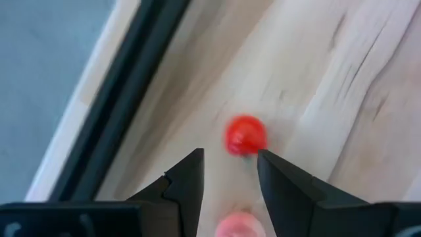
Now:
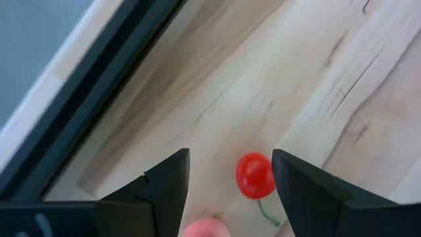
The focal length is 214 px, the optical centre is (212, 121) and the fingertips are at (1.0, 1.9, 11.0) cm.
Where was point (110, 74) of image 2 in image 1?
[129, 89]
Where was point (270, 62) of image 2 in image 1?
[274, 54]
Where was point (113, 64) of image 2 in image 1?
[130, 80]
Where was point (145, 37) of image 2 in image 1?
[155, 51]
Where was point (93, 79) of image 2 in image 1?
[115, 98]
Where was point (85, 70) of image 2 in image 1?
[108, 91]
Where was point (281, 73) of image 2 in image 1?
[287, 62]
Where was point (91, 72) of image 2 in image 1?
[113, 91]
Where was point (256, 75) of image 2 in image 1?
[263, 68]
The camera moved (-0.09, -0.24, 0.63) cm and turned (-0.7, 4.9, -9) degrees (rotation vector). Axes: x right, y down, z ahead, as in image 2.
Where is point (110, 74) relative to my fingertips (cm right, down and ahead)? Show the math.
Same point in image 1: (129, 89)
Lens distortion: small
With the camera's turn undone = (129, 89) rotated by (0.7, -4.9, 9) degrees = (114, 71)
Disparity in x = 114 - 110 = 4 px, too small to triangulate
Estimated depth ~ 10.4 cm
Right of the camera = (x - centre x) * depth / focal length = (110 - 212) * 10.4 / 214 = -5.0 cm
Down from the camera = (y - centre y) * depth / focal length = (74 - 121) * 10.4 / 214 = -2.3 cm
Offset = (right, down, depth) - fingertips = (-5.0, -2.3, 10.4) - (1.0, 1.9, 11.0) = (-6.0, -4.2, -0.6) cm
Between the fingers? no
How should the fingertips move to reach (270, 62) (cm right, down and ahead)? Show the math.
Same point in image 1: (274, 54)
Lens distortion: small
With the camera's turn undone = (274, 54) rotated by (0.7, -4.9, 9) degrees = (264, 62)
Disparity in x = 264 - 270 = -6 px, too small to triangulate
Estimated depth ~ 12.1 cm
Right of the camera = (x - centre x) * depth / focal length = (270 - 212) * 12.1 / 214 = 3.3 cm
Down from the camera = (y - centre y) * depth / focal length = (62 - 121) * 12.1 / 214 = -3.3 cm
Offset = (right, down, depth) - fingertips = (3.3, -3.3, 12.1) - (1.0, 1.9, 11.0) = (2.3, -5.2, 1.1) cm
Between the fingers? no
